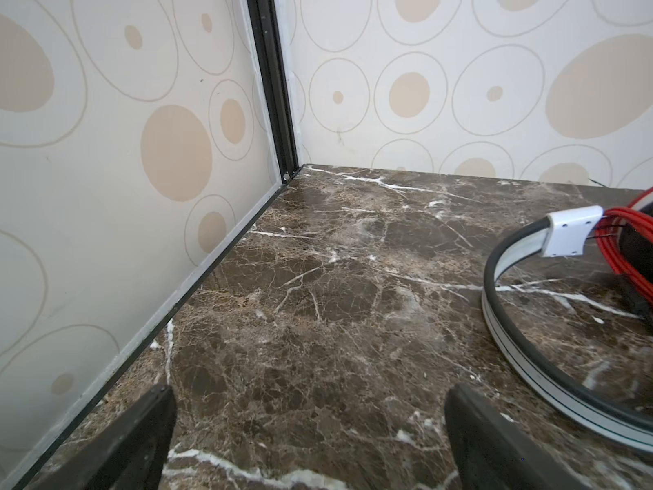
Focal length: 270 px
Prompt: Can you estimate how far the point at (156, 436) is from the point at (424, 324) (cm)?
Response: 21.0

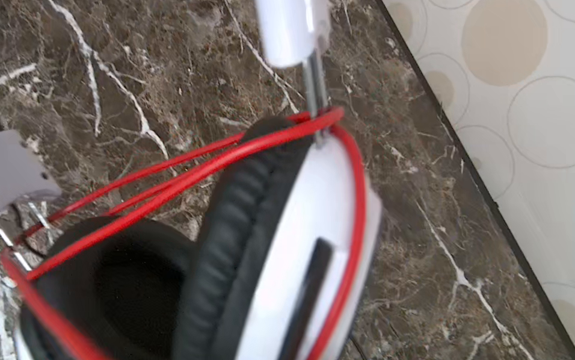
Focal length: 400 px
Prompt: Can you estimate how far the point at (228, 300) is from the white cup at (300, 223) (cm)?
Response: 3.0

